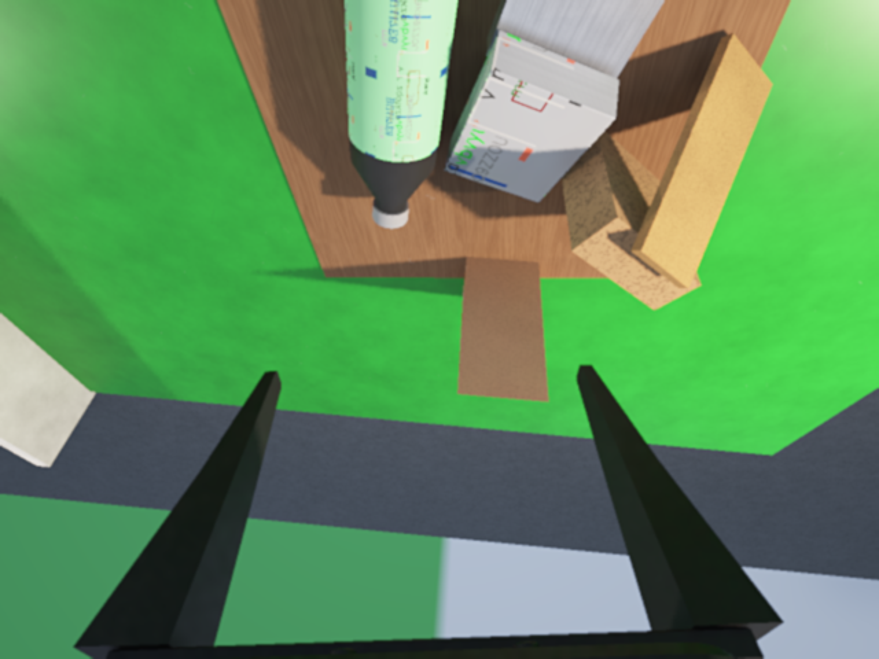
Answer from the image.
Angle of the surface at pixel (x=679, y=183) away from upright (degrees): 36
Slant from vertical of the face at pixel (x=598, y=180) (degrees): 0
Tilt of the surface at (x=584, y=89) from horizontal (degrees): 70
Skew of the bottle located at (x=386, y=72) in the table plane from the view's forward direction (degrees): 4
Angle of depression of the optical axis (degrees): 38
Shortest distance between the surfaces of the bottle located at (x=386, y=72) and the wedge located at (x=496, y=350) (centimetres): 9
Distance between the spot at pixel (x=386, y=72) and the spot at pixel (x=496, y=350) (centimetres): 22
